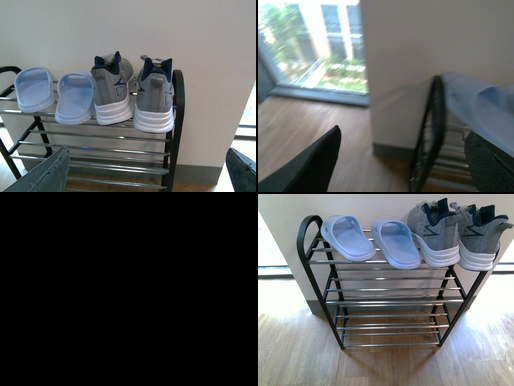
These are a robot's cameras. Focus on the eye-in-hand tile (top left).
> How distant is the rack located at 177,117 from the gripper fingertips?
28.8cm
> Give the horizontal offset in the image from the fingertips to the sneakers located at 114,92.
Left 4.6cm
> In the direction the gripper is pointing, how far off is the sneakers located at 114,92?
27.7cm
